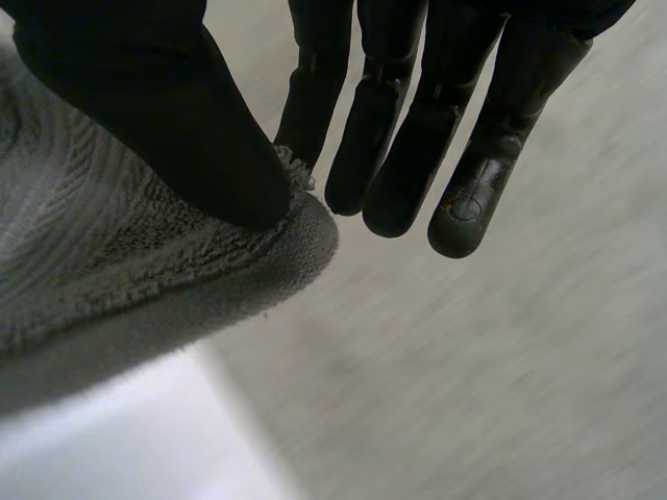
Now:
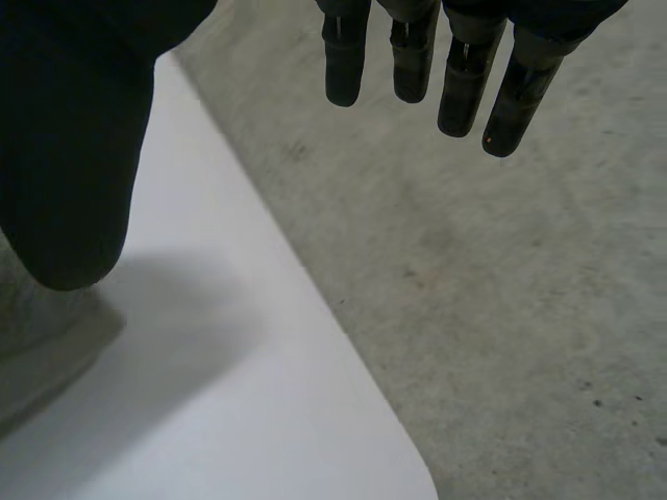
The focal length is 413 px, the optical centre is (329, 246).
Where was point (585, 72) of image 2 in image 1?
[412, 249]
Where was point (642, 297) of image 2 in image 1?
[479, 436]
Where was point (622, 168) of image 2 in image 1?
[449, 326]
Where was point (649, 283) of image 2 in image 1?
[483, 424]
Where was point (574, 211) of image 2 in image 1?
[418, 363]
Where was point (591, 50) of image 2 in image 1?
[414, 233]
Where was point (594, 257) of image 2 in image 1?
[438, 402]
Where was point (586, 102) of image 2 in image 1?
[416, 273]
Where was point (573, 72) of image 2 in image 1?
[404, 249]
